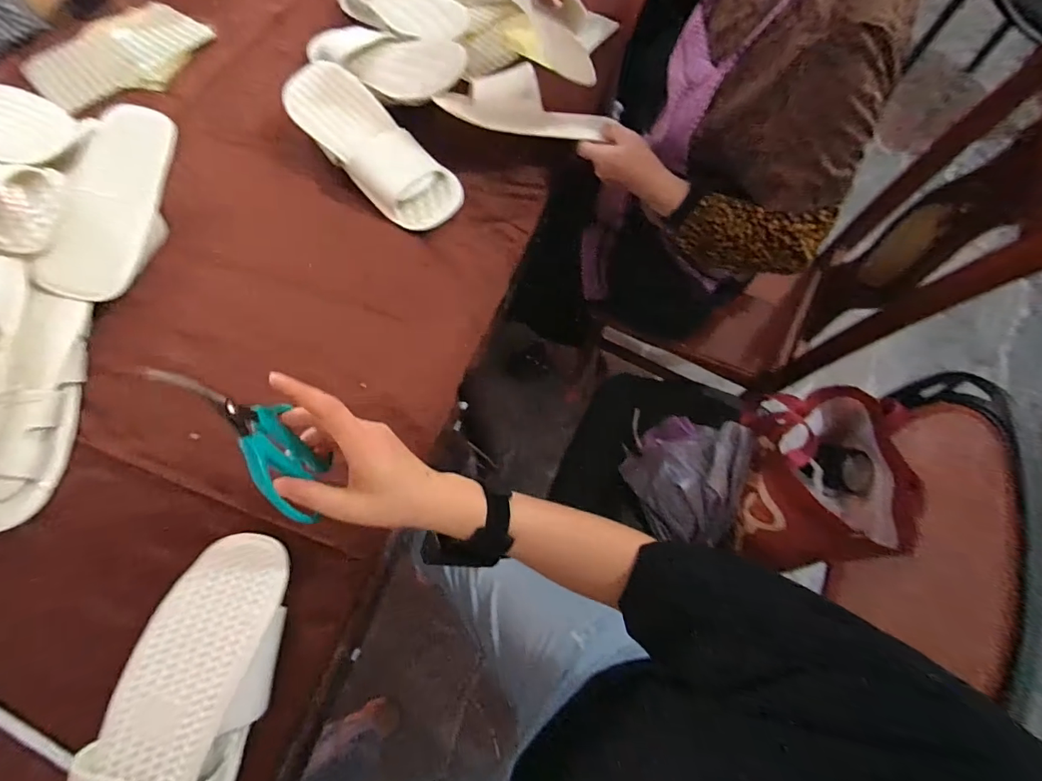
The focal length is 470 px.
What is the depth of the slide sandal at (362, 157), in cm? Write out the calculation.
Opposite edges: (296, 72), (445, 222)
Actual size across the line of sight ≈ 30.2 cm
Size in pixels = √((445 - 296)² + (222 - 72)²) = 211 px
Distance = focal length · actual size / size in pixels = 470 · 30.2 / 211 = 67.3 cm
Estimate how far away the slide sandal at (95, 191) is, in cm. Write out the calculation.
Opposite edges: (151, 109), (79, 300)
Actual size across the line of sight ≈ 25.9 cm
Size in pixels = √((151 - 79)² + (300 - 109)²) = 204 px
Distance = focal length · actual size / size in pixels = 470 · 25.9 / 204 = 59.7 cm
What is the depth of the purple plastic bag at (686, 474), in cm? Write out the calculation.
Opposite edges: (619, 469), (749, 469)
Actual size across the line of sight ≈ 20.5 cm
Size in pixels = 749 - 619 = 130 px
Distance = focal length · actual size / size in pixels = 470 · 20.5 / 130 = 74.1 cm
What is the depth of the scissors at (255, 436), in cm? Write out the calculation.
Opposite edges: (155, 368), (311, 524)
Actual size across the line of sight ≈ 15.5 cm
Size in pixels = √((311 - 155)² + (524 - 368)²) = 221 px
Distance = focal length · actual size / size in pixels = 470 · 15.5 / 221 = 33.0 cm
